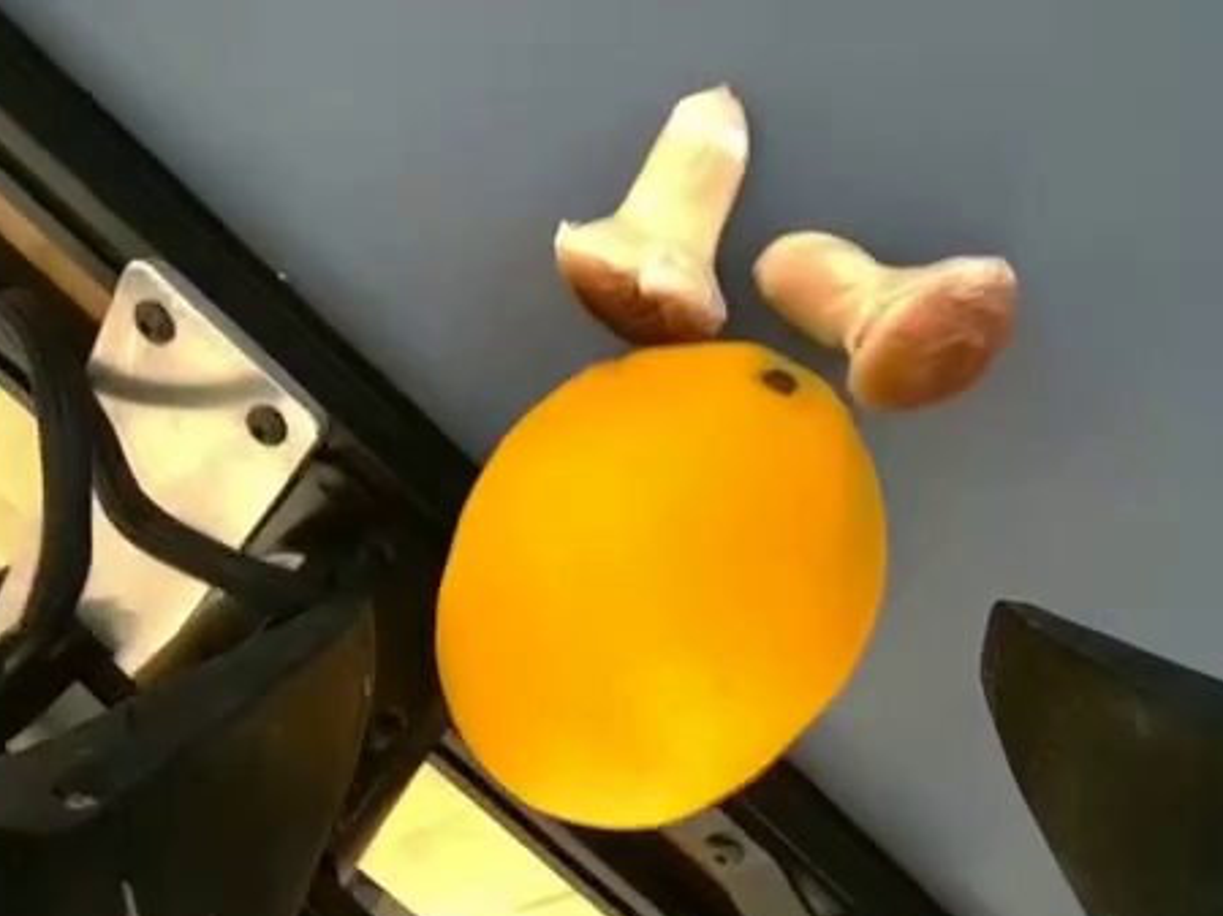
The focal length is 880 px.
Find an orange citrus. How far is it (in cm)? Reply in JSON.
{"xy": [667, 583], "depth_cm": 11.7}
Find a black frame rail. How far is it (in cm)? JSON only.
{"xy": [273, 305], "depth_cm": 19.4}
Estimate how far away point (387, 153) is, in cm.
16.9
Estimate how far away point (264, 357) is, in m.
0.19
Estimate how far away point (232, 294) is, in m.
0.19
